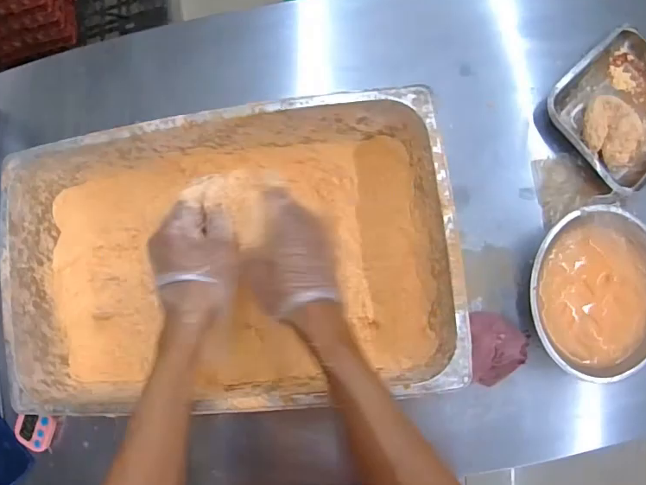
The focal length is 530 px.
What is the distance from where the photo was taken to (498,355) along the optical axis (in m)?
0.640

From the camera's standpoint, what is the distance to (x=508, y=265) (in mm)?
691

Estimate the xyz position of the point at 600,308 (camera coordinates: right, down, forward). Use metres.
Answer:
(0.364, 0.080, 0.620)

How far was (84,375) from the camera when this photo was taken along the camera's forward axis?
667 mm

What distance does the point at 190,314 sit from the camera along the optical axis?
0.439 m

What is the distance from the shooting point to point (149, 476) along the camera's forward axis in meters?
0.384

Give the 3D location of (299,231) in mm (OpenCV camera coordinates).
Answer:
(-22, -10, 493)

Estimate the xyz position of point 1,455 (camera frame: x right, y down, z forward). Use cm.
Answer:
(-49.0, 33.4, 66.6)

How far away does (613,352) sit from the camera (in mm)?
608

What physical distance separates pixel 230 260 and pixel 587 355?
46.1 centimetres

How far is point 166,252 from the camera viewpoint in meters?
0.466

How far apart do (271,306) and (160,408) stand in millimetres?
131

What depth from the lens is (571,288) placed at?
62.3 cm

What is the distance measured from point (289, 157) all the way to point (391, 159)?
0.134 meters

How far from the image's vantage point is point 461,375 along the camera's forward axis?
0.533m

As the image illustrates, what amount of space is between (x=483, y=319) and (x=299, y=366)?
0.238 m
